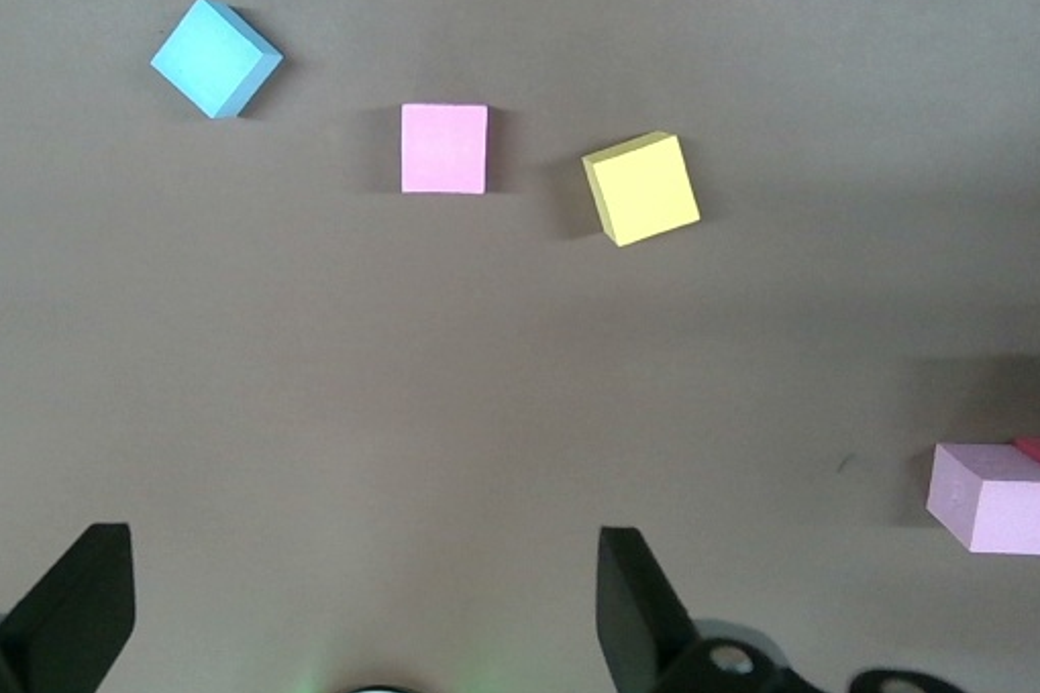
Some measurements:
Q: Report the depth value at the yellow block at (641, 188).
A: Approximately 55.5 centimeters.
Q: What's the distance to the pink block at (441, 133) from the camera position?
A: Maybe 55.8 centimeters.
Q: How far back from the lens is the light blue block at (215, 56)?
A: Depth: 55.7 centimeters.
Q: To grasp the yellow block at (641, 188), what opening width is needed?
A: Around 6.4 centimeters, I'd say.
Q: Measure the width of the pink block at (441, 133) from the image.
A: I'd say 5.9 centimeters.
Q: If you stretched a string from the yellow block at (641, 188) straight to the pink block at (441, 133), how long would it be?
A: 14.6 centimeters or so.
